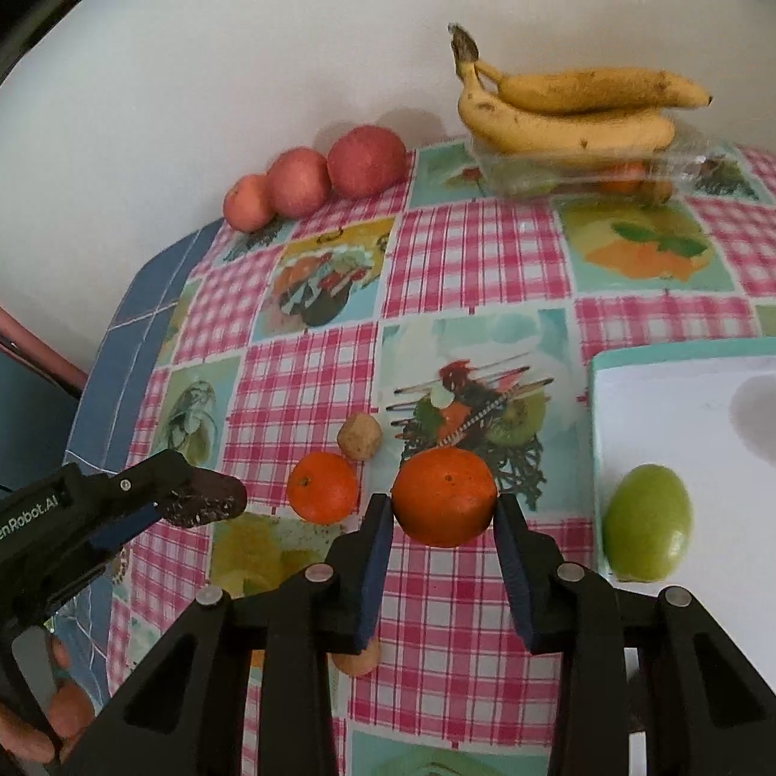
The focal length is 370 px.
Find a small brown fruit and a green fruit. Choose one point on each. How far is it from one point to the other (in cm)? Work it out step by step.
Small brown fruit: pixel (359, 437), depth ≈ 19.0 cm
Green fruit: pixel (647, 523), depth ≈ 12.1 cm
Gap in the image plane ≈ 12.7 cm
Depth gap = 19.0 - 12.1 = 6.9 cm
Distance = sqrt(gap in the image plane^2 + depth gap^2) = sqrt(12.7^2 + 6.9^2) = 14.5 cm
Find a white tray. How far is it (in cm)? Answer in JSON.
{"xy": [710, 382], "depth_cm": 16.2}
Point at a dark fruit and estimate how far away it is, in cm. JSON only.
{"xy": [212, 499], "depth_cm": 14.0}
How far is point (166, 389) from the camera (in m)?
0.294
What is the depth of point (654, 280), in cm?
19.1
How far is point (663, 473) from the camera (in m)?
0.131
